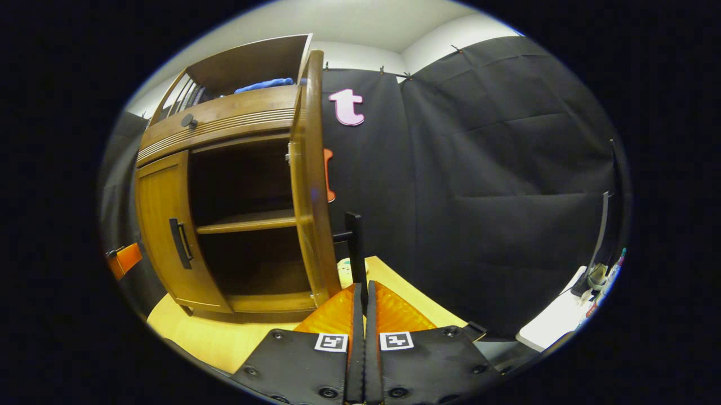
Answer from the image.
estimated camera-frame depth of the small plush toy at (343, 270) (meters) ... 0.773
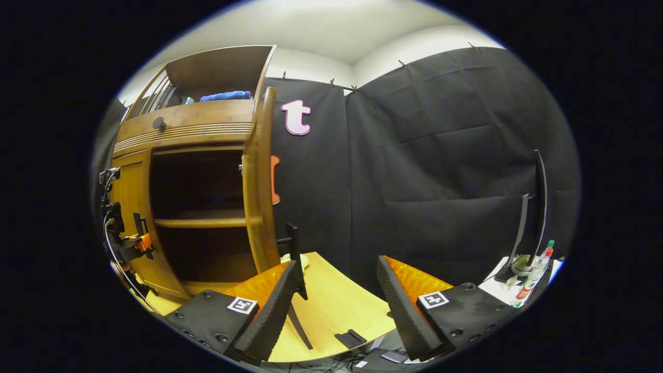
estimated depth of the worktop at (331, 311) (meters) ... 0.450
